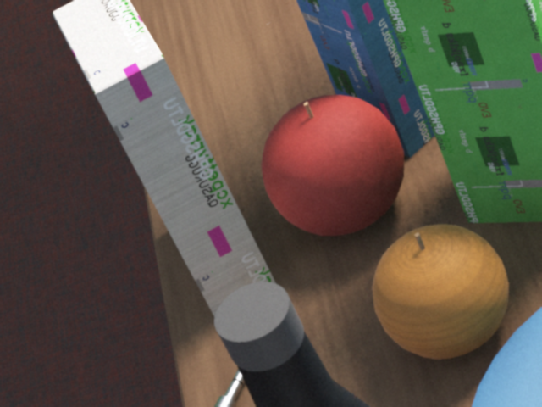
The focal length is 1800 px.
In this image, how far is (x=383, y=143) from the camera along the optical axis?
1001mm

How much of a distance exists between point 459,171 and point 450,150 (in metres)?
0.02

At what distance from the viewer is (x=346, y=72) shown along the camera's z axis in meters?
1.05

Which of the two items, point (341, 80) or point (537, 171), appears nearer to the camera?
point (537, 171)

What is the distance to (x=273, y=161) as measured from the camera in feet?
3.31

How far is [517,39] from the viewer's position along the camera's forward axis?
2.953 ft

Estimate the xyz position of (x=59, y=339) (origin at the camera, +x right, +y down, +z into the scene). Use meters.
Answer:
(-0.268, 0.172, 2.284)

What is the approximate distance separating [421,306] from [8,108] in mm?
1865

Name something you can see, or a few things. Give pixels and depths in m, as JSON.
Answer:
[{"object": "box", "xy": [163, 144], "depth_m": 0.950}]

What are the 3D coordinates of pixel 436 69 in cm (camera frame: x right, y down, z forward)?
(8.6, -6.9, 93.2)

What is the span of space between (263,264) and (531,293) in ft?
0.51

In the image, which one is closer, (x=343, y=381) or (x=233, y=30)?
(x=343, y=381)

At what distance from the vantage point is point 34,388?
223.5 centimetres

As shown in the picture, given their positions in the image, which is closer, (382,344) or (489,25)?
(489,25)

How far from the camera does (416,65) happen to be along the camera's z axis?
3.066 ft

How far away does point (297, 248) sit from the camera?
3.432 ft

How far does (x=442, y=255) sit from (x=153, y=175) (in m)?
0.16

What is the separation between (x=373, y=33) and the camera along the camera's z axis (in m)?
1.01
